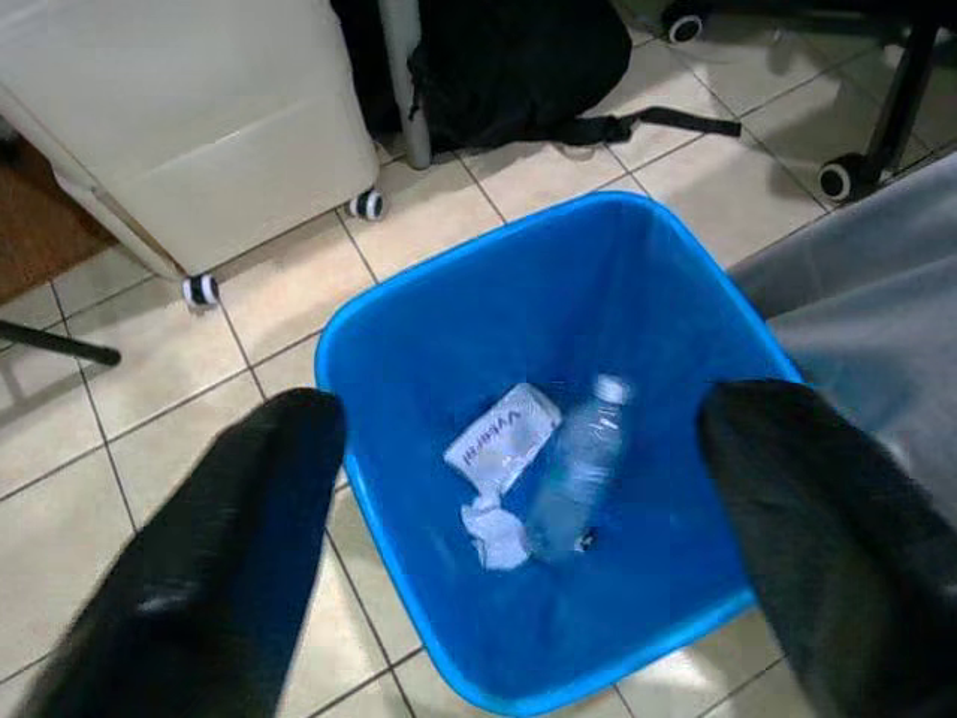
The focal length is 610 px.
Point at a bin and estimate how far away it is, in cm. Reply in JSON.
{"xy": [595, 284], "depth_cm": 49.4}
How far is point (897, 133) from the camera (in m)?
0.782
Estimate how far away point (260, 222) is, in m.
0.748
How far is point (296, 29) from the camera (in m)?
0.558
